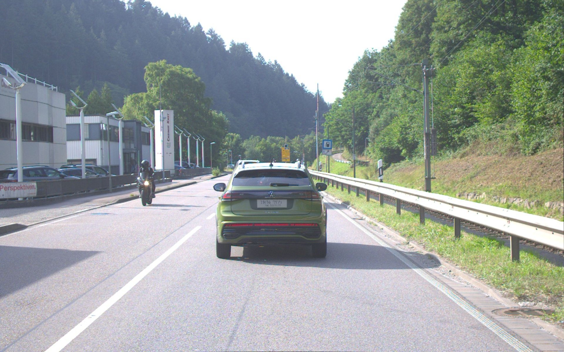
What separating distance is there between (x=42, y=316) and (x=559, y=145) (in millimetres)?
44991

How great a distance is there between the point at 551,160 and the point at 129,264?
3294 cm

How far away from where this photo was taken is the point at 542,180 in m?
42.8

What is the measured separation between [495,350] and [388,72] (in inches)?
2068

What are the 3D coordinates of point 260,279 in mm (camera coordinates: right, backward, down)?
(-251, -13270, 1411)

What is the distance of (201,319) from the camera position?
389 inches

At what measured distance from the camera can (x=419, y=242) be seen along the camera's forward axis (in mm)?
18137

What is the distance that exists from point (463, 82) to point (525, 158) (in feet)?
79.2

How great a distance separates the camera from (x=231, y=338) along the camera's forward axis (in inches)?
351

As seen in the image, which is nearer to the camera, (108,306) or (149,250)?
(108,306)

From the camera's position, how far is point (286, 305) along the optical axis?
1075 cm

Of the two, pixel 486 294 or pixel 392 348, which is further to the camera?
pixel 486 294

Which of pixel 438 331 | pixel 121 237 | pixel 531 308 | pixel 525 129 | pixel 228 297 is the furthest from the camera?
pixel 525 129

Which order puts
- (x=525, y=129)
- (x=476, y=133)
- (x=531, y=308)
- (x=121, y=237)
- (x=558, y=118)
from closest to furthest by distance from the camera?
(x=531, y=308) < (x=121, y=237) < (x=558, y=118) < (x=525, y=129) < (x=476, y=133)

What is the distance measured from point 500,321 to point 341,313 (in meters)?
1.58

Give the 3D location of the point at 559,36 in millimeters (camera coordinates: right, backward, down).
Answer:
(14879, -53672, -7193)

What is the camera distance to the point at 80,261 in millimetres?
15448

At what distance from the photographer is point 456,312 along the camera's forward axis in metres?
10.3

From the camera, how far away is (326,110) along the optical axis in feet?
227

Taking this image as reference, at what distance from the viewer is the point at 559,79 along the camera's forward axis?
51512 mm

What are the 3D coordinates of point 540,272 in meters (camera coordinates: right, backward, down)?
(3.05, -11.81, 1.17)

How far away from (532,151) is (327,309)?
154ft

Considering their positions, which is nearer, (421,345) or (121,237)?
(421,345)
